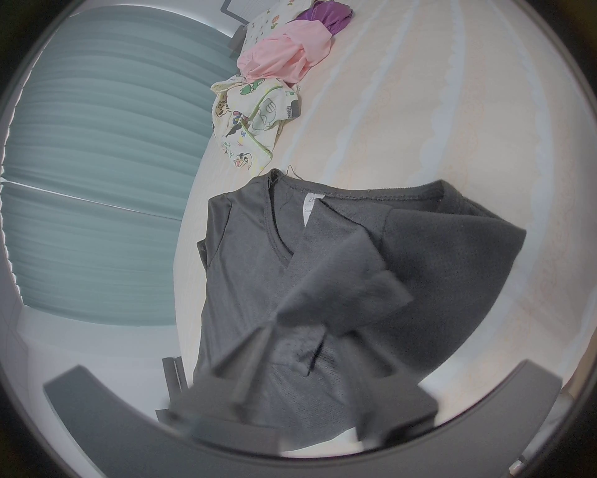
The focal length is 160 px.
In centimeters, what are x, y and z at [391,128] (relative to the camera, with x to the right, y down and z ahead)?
(7.3, -8.7, 10.1)

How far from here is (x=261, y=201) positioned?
0.638 ft

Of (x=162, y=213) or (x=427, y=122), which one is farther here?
(x=162, y=213)

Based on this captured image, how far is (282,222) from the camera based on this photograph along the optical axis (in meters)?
0.167

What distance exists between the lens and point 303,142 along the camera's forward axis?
0.564ft

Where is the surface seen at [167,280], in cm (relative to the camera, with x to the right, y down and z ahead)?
(-157.8, 49.9, 158.6)

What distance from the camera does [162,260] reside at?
57.06 inches

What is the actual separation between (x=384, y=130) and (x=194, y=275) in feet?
1.843

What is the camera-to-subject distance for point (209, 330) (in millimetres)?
275

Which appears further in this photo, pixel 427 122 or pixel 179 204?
pixel 179 204

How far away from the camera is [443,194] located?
70 mm

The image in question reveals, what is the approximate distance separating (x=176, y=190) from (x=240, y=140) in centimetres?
144.7

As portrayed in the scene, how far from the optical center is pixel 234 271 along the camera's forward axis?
0.225 m

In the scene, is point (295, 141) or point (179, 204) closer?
point (295, 141)

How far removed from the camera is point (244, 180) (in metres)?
0.266

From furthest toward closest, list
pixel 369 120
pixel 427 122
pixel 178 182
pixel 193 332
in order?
1. pixel 178 182
2. pixel 193 332
3. pixel 369 120
4. pixel 427 122

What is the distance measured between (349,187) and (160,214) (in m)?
1.728

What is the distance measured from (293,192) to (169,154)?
5.023 ft

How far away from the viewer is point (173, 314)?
1.805m

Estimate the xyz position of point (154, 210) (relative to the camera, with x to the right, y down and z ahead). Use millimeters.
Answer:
(-1318, -262, 1161)

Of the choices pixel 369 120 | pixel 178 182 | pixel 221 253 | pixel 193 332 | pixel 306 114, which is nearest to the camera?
pixel 369 120

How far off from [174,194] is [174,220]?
0.270m

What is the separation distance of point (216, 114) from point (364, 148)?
0.332 meters
